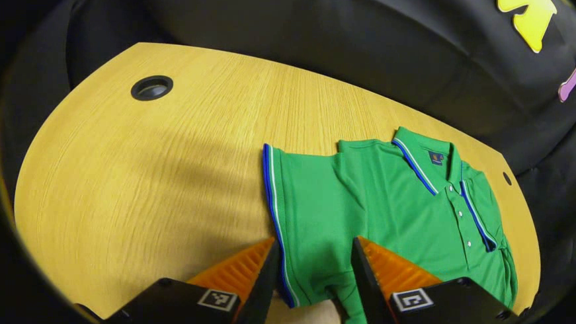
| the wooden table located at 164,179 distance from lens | 14.2 cm |
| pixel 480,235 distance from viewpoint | 19.5 cm |
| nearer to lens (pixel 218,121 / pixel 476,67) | pixel 218,121 |
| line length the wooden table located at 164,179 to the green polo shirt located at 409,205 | 23.5 cm |
